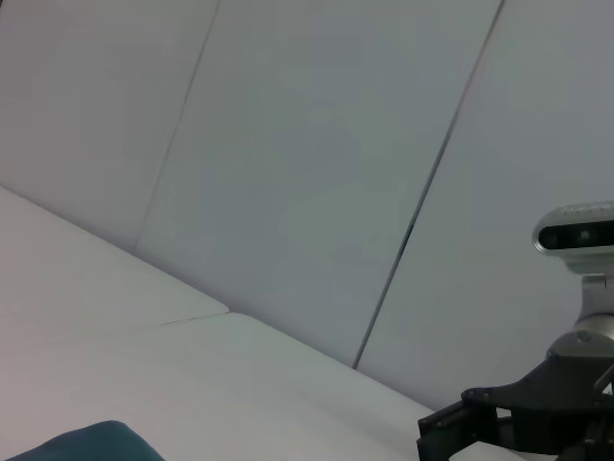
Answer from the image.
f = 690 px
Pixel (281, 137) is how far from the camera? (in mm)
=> 989 millimeters
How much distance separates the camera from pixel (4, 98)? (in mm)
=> 1160 millimeters
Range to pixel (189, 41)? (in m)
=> 1.044 meters
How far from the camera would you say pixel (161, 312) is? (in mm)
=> 855 millimeters
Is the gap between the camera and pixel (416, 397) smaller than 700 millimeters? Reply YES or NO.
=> NO
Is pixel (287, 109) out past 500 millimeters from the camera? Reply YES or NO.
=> YES
